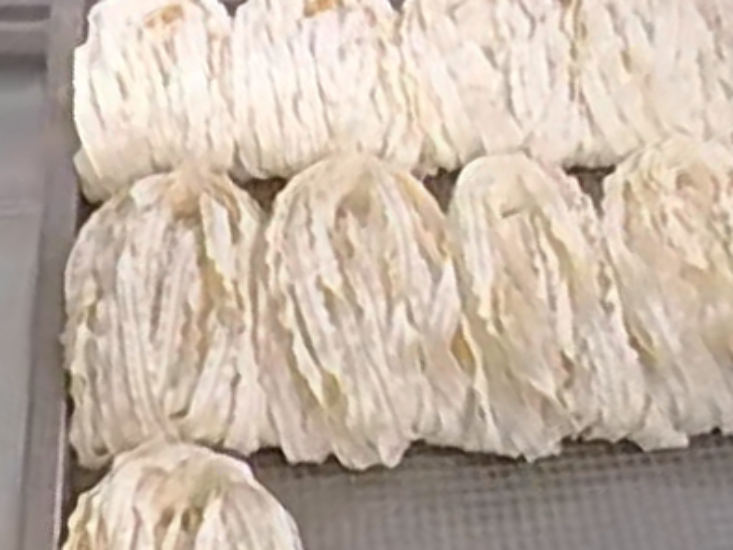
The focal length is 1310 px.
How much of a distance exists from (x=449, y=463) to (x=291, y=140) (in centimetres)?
17.5

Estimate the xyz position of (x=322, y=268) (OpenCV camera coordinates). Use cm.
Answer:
(-1.8, -0.3, 55.0)

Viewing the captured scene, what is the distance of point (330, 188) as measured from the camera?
0.588 m

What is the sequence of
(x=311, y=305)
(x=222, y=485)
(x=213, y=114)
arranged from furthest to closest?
(x=213, y=114)
(x=311, y=305)
(x=222, y=485)

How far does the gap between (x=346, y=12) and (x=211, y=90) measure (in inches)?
3.74

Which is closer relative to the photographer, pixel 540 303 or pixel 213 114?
pixel 540 303

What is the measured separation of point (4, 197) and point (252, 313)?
99.1cm

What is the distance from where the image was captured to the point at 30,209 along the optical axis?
141.9 centimetres

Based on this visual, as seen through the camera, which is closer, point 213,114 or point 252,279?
point 252,279

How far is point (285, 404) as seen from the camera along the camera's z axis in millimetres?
510

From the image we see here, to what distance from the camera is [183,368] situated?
0.513m

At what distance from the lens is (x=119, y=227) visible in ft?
1.852

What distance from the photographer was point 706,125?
63.0 centimetres

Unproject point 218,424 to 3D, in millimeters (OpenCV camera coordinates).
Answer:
(-57, 57, 498)

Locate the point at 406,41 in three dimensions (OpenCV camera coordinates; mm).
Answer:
(20, -116, 653)

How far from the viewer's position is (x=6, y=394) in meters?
1.356

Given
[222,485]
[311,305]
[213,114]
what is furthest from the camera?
[213,114]

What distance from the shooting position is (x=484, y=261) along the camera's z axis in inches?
21.85

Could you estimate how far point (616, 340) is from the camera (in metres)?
0.532

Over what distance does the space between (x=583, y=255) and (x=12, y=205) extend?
3.249 feet

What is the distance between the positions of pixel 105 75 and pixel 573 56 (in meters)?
0.229

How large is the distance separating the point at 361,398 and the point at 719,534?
0.149 meters
